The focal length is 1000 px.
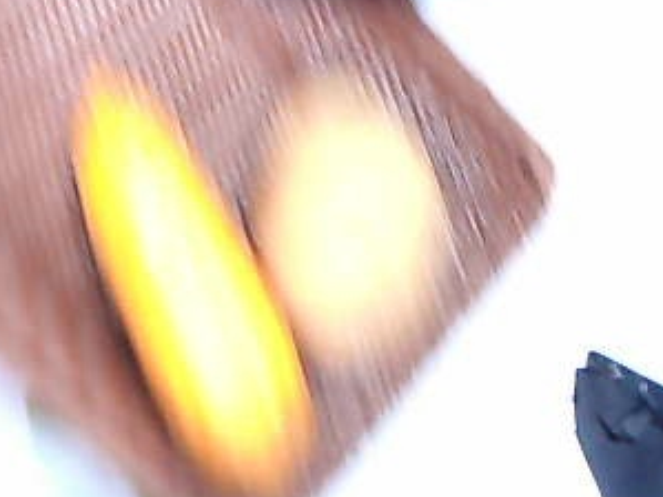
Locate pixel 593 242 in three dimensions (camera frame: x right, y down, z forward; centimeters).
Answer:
(12.9, -0.3, 51.5)

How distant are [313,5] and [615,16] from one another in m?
0.233

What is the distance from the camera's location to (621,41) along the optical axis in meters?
0.573

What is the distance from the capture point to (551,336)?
1.598 ft

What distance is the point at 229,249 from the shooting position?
12.67 inches

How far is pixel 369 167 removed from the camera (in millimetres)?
368

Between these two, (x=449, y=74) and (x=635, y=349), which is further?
(x=635, y=349)

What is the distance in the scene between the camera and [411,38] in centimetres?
42.3

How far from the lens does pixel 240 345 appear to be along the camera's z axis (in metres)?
0.310

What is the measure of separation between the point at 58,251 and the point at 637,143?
0.327 metres

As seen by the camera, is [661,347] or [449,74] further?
[661,347]

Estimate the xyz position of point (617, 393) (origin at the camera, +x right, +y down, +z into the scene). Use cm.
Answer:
(3.2, 1.6, 11.7)

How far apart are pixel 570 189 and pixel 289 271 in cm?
23.1

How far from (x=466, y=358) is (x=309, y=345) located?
152 millimetres

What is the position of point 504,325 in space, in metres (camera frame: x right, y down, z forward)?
(0.080, 0.035, 0.483)

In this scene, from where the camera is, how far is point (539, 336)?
0.486 metres

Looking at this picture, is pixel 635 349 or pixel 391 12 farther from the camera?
pixel 635 349

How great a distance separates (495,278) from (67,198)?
0.559 feet

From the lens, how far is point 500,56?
1.798 feet

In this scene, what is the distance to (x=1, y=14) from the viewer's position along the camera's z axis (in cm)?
37.2

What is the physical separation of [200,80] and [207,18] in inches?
1.16
